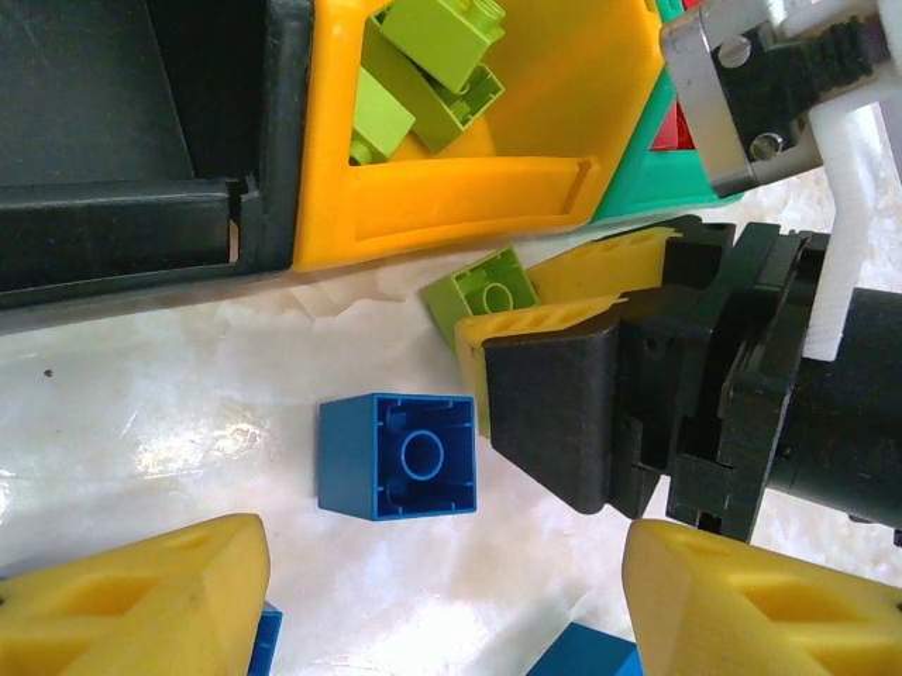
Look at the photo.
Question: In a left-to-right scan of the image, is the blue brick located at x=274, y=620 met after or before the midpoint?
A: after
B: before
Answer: B

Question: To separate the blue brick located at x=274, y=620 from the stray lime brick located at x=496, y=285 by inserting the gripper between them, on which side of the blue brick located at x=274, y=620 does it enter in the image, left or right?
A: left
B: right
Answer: B

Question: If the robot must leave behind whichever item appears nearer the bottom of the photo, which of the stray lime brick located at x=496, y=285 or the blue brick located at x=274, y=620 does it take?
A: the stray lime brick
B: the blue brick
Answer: A

